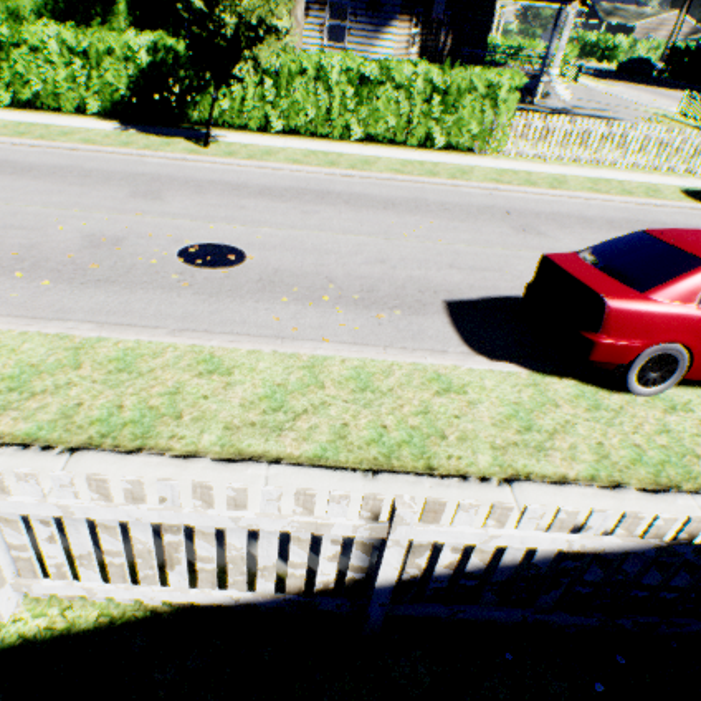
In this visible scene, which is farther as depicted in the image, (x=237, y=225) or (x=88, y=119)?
(x=88, y=119)

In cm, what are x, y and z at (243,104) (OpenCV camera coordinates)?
(-334, -741, 1700)

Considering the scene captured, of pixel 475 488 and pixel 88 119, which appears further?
pixel 88 119

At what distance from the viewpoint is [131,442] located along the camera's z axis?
4704 mm

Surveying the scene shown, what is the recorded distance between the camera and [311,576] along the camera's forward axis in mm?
3763

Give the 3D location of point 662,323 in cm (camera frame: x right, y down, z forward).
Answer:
(336, -26, 612)

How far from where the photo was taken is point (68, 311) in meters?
6.78

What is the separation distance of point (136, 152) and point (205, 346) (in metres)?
9.52

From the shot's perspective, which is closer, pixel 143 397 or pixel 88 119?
pixel 143 397

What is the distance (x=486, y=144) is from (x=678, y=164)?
6101mm

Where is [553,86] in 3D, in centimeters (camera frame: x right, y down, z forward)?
(1134, -1476, 3323)

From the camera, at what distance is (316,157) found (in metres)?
15.1

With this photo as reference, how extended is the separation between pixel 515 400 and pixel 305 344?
263 cm

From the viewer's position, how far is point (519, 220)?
1255cm

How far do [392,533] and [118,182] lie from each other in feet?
36.5

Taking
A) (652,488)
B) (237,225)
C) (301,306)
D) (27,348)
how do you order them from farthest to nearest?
(237,225) > (301,306) > (27,348) > (652,488)

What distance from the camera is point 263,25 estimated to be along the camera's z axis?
12.7 m

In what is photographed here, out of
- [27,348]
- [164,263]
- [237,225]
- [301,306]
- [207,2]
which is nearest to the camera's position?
[27,348]

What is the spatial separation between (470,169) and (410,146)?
319 cm

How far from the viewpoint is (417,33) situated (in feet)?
83.5

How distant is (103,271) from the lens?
310 inches

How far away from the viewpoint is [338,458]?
4.90 metres

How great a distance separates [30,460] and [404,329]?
4.89m
